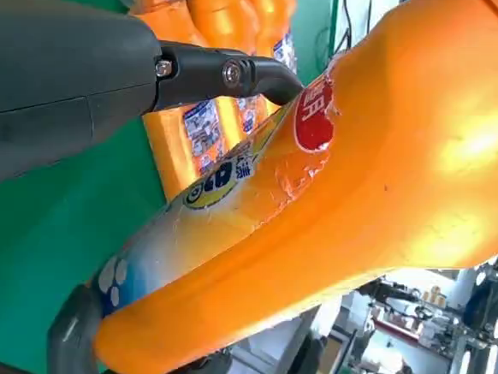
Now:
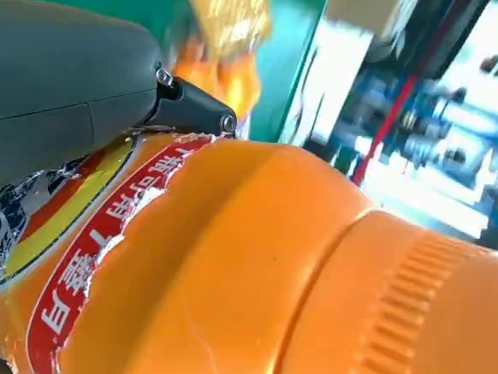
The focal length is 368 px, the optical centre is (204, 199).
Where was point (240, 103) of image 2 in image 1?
[275, 20]
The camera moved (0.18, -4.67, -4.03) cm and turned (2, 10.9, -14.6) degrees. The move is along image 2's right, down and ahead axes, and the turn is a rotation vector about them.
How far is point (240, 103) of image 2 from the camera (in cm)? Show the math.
Match in image 1: (275, 20)
Lens distortion: small
Corrected for the turn = (275, 20) rotated by (-2, -10.9, 14.6) degrees = (243, 54)
Disparity in y = 54 − 103 = -49 px
Pixels from centre = 54 − 199 = -145 px
Depth = (focal length × move down − pixels from centre × move ahead) ÷ disparity = (368 × (-4.67) − (-145) × (-4.03)) ÷ (-49) = (-1718.56 − 584.35) ÷ (-49) = -2302.91 ÷ (-49) = 47.0 cm
